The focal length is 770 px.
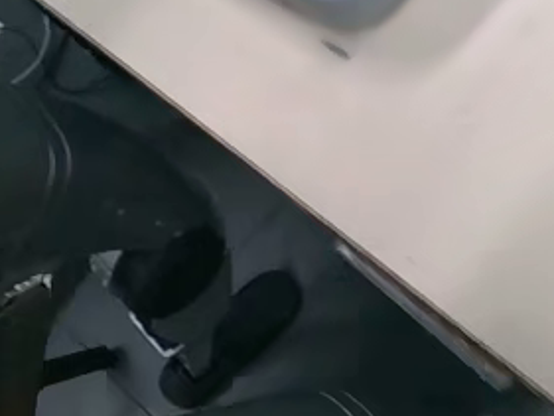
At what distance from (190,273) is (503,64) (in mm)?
434

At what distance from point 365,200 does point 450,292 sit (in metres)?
0.03

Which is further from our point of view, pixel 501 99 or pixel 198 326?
pixel 198 326

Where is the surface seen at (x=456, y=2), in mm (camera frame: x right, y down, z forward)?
(39, -45, 173)

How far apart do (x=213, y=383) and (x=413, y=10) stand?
0.72 meters

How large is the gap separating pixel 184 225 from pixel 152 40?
1.122 ft

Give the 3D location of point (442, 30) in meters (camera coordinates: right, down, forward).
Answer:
(0.036, -0.039, 0.172)

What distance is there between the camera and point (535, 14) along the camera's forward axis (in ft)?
0.55

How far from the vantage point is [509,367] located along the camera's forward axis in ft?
0.50

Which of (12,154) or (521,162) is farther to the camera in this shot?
(12,154)

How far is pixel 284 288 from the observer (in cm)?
88.2

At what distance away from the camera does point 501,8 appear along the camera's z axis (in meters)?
0.17

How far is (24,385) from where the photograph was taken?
0.09 m

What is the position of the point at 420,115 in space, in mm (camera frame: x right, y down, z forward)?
(31, -20, 170)

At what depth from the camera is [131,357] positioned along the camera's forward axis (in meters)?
0.94

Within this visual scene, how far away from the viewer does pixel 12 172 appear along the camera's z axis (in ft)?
1.25

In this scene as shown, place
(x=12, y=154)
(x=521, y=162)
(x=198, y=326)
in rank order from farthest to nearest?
(x=198, y=326) > (x=12, y=154) > (x=521, y=162)

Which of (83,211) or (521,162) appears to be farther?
(83,211)

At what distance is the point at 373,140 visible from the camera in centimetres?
17.2

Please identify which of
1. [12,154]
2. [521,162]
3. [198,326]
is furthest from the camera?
[198,326]

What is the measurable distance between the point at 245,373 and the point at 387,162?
776mm

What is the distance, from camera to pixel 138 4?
19.8 centimetres

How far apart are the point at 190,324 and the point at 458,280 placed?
1.639ft
